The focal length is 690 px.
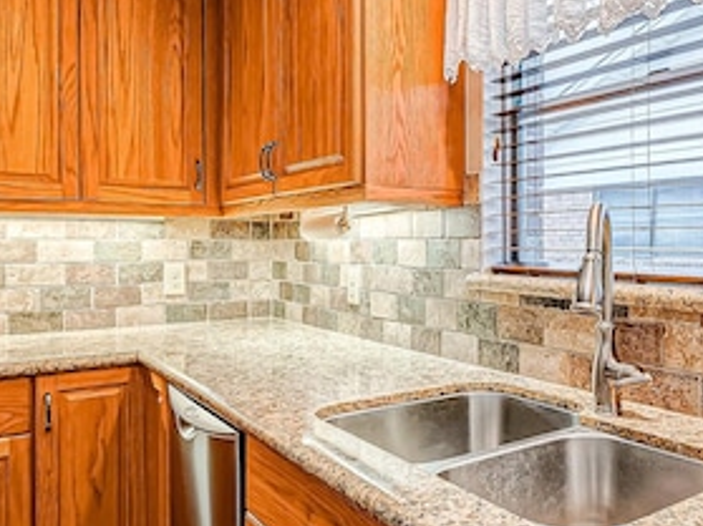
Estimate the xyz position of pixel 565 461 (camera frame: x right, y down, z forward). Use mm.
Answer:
(378, 349, 1162)

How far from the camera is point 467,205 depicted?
1763 millimetres

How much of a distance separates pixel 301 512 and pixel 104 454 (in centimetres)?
118

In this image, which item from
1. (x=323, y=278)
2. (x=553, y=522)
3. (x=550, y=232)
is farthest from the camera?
(x=323, y=278)

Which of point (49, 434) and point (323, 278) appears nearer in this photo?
point (49, 434)

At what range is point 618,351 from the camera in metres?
1.32

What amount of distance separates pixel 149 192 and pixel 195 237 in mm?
374

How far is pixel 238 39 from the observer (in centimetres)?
240

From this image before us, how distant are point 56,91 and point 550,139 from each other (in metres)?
1.62

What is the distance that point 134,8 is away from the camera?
2.50 metres

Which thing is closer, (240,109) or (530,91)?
(530,91)

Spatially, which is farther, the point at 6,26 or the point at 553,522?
the point at 6,26

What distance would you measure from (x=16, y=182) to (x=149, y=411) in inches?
32.1

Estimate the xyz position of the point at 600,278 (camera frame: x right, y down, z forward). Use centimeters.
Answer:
(45, 3, 117)

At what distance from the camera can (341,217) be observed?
2231 mm

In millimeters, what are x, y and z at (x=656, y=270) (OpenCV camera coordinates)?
(621, 16, 1303)

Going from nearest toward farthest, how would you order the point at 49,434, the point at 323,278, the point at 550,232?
the point at 550,232, the point at 49,434, the point at 323,278

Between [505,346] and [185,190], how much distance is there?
1.42m

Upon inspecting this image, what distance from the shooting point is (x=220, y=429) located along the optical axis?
1.50 m

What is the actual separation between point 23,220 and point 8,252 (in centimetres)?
12

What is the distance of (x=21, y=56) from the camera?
2.35 metres

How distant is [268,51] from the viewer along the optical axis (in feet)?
7.04

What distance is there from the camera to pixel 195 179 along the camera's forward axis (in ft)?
8.57
